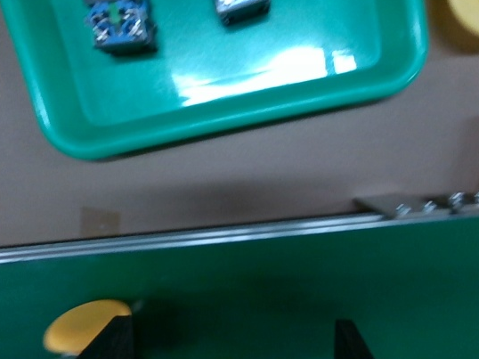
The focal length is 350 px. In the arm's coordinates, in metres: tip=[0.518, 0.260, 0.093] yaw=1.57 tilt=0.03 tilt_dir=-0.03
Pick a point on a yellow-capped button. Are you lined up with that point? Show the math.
Yellow-capped button: at (81, 328)
Where the gripper would land: (239, 302)
Gap right in the picture ≈ -0.077 m
Gap up in the picture ≈ -0.002 m
Picture right, in the arm's axes = (cos(yaw), sin(yaw)) = (cos(1.57), sin(1.57)) = (0.001, 1.000)
Picture up, in the arm's axes = (-sin(yaw), cos(yaw)) = (-1.000, 0.001)
Move = gap right × picture right + gap up × picture up = -0.077 × (0.001, 1.000) + (-0.002) × (-1.000, 0.001) = (0.002, -0.077) m
Goal = tip + move = (0.518, 0.260) + (0.002, -0.077) = (0.520, 0.183) m
Distance to move = √(0.002² + (-0.077)²) = 0.077 m
Lined up (within 0.02 m)? 0.077 ≥ 0.02, so no
